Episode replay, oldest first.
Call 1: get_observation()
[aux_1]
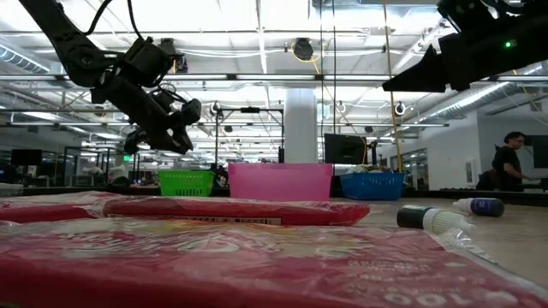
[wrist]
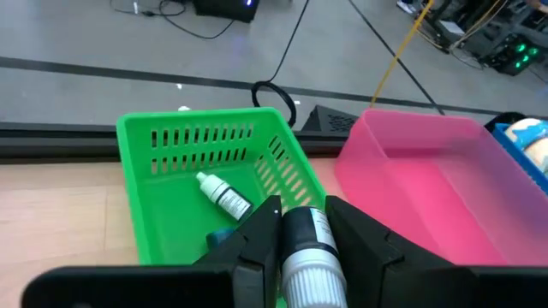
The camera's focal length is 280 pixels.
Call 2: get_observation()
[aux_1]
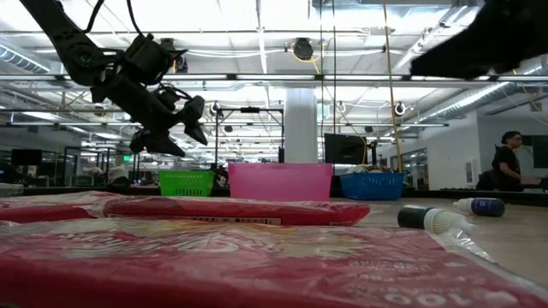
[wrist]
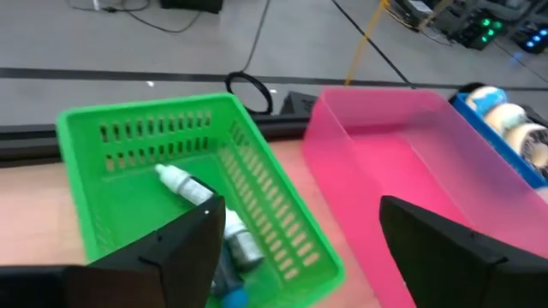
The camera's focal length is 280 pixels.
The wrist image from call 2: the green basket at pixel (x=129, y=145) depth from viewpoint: 19 centimeters
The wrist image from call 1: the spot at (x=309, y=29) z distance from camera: 256 centimeters
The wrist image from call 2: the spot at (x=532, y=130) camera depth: 34 centimeters
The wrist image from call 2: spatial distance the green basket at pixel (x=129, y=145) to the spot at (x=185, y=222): 14 centimeters
